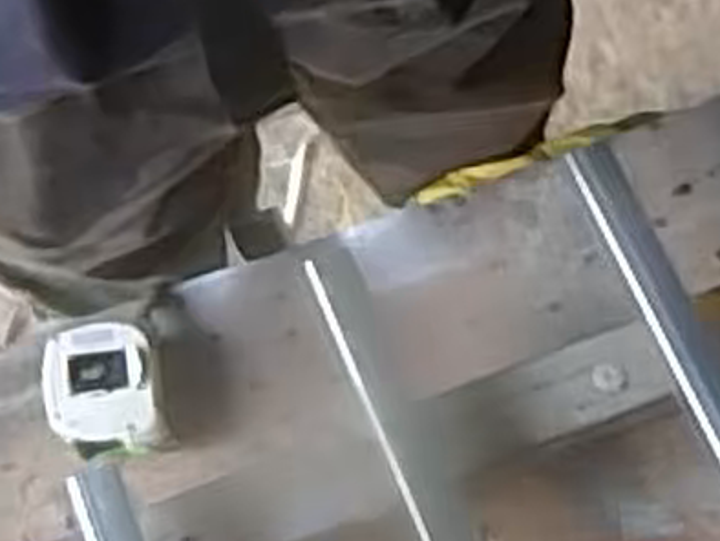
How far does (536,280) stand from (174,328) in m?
0.178

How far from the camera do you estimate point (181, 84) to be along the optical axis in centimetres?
68.5

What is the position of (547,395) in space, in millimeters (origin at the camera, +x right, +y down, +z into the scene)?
(84, 56, 655)

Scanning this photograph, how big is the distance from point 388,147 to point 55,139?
444 millimetres

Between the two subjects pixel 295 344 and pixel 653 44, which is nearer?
pixel 295 344

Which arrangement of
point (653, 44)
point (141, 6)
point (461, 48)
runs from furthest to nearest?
point (653, 44) > point (461, 48) > point (141, 6)

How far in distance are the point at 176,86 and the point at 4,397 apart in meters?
0.172

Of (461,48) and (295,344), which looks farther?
(461,48)

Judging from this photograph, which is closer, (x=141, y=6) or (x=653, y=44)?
(x=141, y=6)

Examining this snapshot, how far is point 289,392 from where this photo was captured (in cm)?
69.3

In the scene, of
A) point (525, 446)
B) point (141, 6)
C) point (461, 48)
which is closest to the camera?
point (141, 6)

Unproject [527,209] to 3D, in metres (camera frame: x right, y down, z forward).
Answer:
(0.083, -0.030, 0.729)

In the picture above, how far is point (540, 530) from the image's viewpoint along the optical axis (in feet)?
2.213

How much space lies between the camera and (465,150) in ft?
3.488

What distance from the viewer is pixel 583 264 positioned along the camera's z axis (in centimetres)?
71.5

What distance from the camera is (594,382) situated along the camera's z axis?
25.76 inches

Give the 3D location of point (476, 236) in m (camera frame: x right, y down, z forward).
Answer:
(0.057, -0.017, 0.725)

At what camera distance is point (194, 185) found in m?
0.756

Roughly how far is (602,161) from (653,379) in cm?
10.0

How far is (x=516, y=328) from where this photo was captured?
2.332ft

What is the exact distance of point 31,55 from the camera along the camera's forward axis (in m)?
0.524

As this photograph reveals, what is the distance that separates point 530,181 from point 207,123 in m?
0.165
